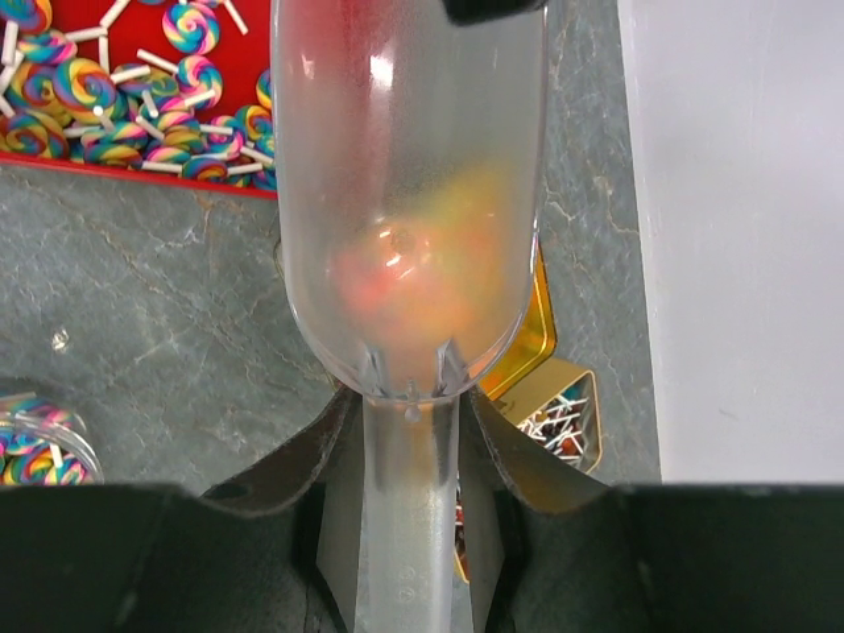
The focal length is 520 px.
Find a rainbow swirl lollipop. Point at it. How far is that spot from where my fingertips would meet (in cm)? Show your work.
Where the fingertips would meet: at (413, 390), depth ≈ 14.9 cm
Rainbow swirl lollipop: at (191, 27), depth ≈ 25.6 cm
Forward = object depth − fingertip depth = 25.6 − 14.9 = 10.7 cm
Right of the fingertips ≈ -11.3 cm
Down from the fingertips ≈ -16.7 cm
Straight-line distance = √(forward² + right² + down²) = √(10.7² + (-11.3)² + (-16.7)²) = 22.8 cm
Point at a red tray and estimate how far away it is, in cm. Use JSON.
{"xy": [241, 56], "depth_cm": 27.7}
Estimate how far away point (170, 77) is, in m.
0.26
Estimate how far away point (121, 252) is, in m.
0.27
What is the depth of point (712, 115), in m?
0.46
